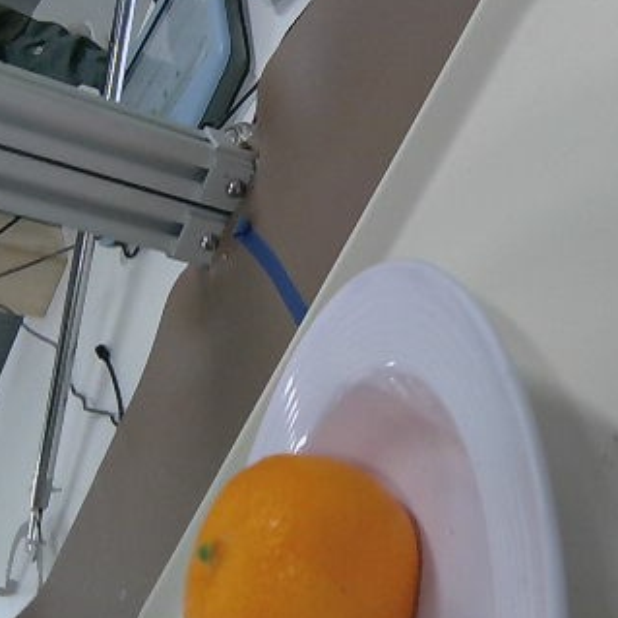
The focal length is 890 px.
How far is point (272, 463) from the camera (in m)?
0.21
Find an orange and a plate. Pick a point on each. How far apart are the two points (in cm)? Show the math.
Orange: pixel (305, 564), depth ≈ 19.2 cm
Plate: pixel (398, 382), depth ≈ 21.9 cm
Difference across the image ≈ 4.1 cm
Depth difference = 21.9 − 19.2 = 2.7 cm
Total distance = √(difference across the image² + depth difference²) = √(4.1² + 2.7²) = 4.9 cm
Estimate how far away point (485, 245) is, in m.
0.29
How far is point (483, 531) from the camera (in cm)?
17.9
